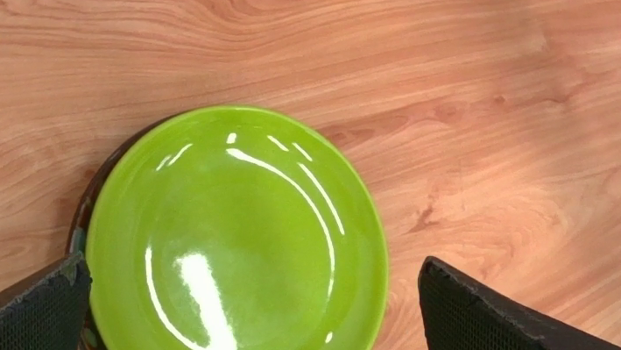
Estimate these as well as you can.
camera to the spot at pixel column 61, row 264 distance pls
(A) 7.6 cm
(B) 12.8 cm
B

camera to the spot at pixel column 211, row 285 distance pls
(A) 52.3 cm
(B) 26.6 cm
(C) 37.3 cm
B

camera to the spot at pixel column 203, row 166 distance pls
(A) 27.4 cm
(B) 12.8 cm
A

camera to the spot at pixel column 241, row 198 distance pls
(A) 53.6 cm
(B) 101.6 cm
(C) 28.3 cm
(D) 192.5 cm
C

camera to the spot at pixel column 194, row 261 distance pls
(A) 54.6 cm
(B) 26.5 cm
B

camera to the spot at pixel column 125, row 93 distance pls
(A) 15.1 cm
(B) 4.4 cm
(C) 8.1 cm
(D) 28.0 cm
D

